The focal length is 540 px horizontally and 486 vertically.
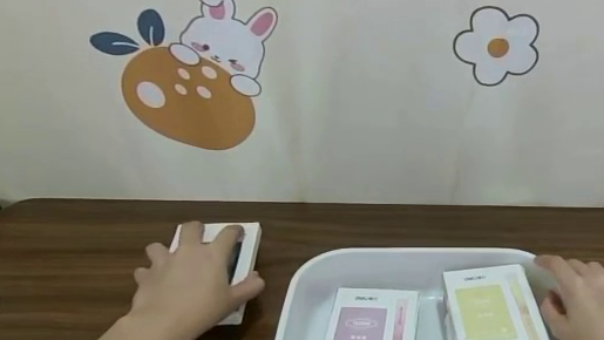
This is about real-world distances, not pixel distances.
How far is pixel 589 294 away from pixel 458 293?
123mm

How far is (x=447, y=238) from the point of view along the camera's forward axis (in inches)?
23.79

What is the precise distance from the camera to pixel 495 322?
1.439 ft

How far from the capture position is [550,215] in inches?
24.93

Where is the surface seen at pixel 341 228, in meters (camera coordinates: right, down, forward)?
(0.045, 0.076, 0.645)

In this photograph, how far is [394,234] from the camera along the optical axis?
2.048 ft

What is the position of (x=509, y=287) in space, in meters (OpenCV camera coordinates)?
(0.183, 0.119, 0.465)

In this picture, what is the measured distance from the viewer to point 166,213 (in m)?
0.726

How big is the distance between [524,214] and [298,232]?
0.908 ft

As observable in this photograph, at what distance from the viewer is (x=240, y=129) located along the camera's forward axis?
0.618 meters

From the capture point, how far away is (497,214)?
65.0 centimetres

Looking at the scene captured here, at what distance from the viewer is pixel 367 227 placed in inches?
25.29

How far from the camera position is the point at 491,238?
60.1 centimetres

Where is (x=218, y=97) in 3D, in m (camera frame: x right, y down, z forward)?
(-0.079, -0.081, 0.596)

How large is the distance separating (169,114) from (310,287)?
0.257 m

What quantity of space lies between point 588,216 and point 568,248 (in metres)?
0.080

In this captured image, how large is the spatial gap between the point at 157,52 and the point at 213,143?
0.118m
